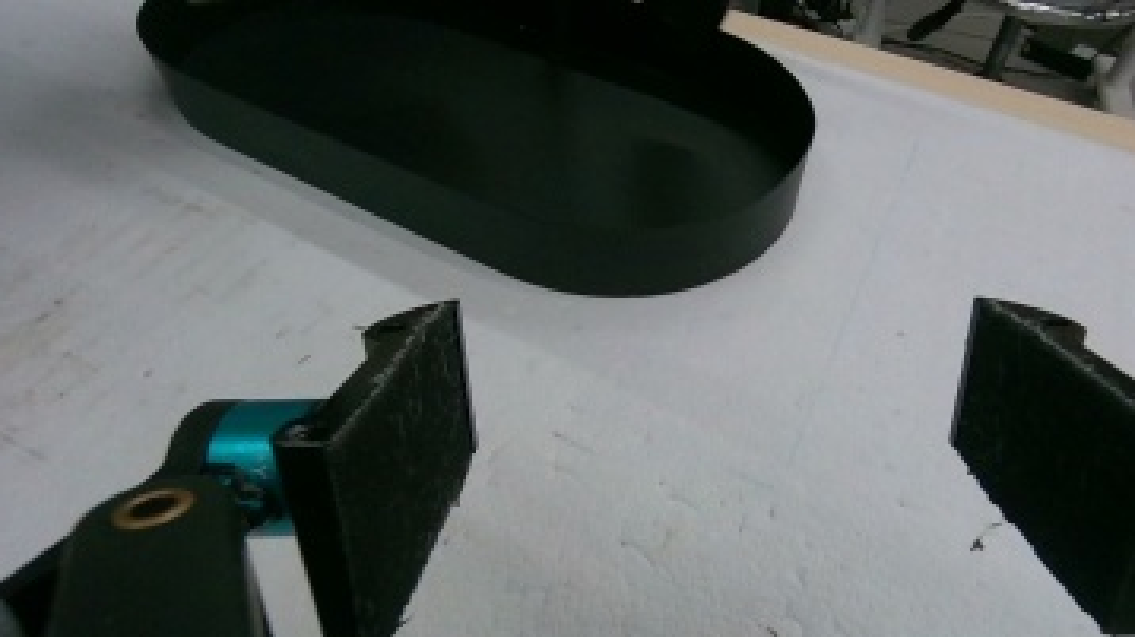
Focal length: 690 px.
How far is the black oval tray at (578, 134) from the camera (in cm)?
27.3
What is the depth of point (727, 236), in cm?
23.0
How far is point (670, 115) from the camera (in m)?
0.310
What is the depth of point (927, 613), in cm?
17.3
